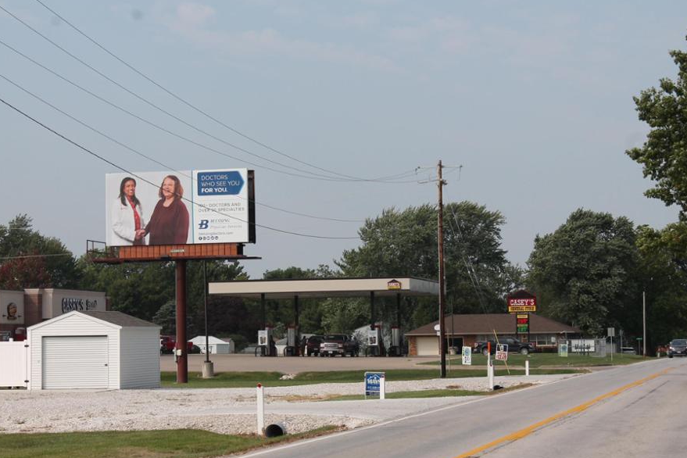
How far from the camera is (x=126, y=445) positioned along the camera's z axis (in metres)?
20.0

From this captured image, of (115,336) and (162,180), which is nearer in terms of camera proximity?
(115,336)

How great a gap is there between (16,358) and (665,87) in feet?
97.2

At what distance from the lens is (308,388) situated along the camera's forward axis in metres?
42.1

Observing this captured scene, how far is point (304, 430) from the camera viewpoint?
74.7 feet

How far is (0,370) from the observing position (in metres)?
44.9

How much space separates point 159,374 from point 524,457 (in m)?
33.7

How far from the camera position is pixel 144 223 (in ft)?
192

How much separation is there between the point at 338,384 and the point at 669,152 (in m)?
17.6

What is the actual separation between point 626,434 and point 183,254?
40982 mm

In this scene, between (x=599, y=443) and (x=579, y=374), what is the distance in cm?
3385

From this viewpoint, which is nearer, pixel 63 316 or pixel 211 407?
pixel 211 407

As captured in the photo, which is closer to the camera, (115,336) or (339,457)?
(339,457)

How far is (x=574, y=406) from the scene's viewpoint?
88.1ft

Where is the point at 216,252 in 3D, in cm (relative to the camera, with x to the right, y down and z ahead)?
(-728, 132, 5771)

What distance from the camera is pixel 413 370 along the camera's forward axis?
5743 centimetres

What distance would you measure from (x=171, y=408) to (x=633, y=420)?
48.3ft

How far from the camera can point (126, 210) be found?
193ft

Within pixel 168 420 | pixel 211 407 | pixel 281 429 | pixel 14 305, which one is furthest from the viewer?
pixel 14 305

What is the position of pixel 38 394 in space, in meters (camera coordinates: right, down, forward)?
(-12.41, 6.73, 40.96)

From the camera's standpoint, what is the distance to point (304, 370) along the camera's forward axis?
59.1 metres

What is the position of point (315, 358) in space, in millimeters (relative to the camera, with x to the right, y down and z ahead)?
(-2152, 9881, 77179)

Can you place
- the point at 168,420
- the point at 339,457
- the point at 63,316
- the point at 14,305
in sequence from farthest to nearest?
the point at 14,305 → the point at 63,316 → the point at 168,420 → the point at 339,457
